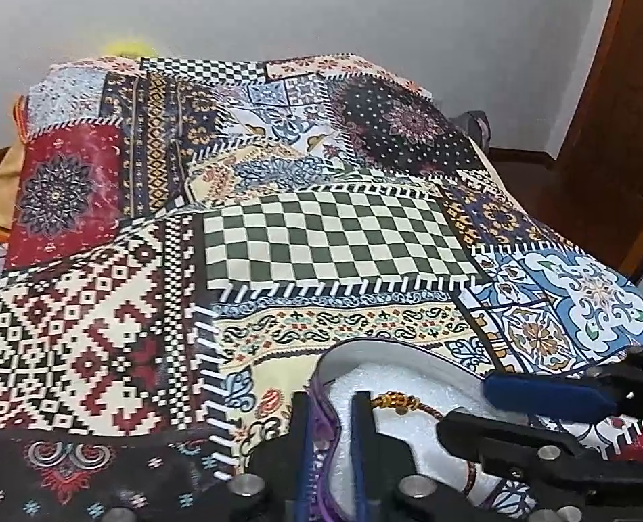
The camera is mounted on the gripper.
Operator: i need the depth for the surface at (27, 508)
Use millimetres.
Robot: Depth: 123 millimetres.
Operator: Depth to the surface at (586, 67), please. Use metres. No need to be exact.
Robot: 1.64 metres from the camera.
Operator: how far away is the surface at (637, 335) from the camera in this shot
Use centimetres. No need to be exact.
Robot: The depth is 28 centimetres.
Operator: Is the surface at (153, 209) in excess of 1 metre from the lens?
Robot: No.
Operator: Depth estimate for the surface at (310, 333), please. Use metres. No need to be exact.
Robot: That's 0.23 metres.
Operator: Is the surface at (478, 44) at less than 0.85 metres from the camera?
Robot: No.
